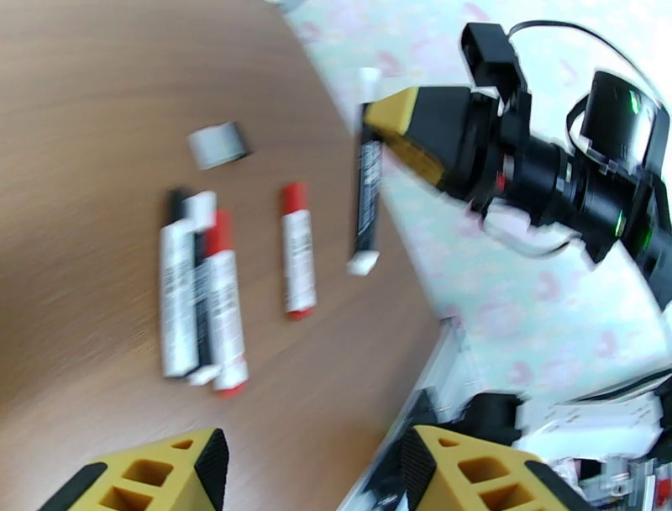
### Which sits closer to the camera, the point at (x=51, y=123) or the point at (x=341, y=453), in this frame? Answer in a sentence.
Pretty sure it's the point at (x=51, y=123).

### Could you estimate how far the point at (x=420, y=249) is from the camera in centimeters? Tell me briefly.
About 64.7 cm.

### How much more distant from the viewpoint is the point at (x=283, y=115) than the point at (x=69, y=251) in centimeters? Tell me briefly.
by 23.4 cm

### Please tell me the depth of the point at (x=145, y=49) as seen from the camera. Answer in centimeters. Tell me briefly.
27.5 cm, roughly.

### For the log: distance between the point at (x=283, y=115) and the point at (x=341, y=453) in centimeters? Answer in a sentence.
That's roughly 39.5 cm.

